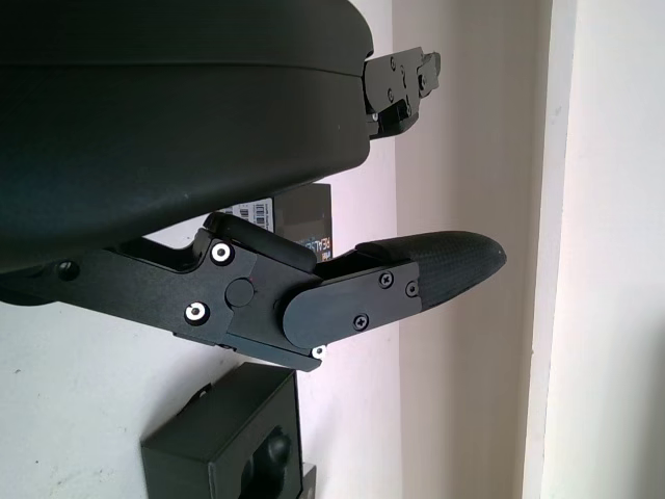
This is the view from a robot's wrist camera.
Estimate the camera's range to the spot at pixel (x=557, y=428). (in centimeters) Close to 37.6cm.
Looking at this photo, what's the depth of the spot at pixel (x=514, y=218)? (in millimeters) Somewhere near 320mm.
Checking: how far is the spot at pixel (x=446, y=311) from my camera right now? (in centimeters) 36.0cm, roughly.
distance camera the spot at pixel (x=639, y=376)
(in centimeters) Roughly 35.0cm from the viewpoint.
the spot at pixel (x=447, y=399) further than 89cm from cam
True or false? false
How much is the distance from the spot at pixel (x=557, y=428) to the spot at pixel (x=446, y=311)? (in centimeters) roughly 15.8cm
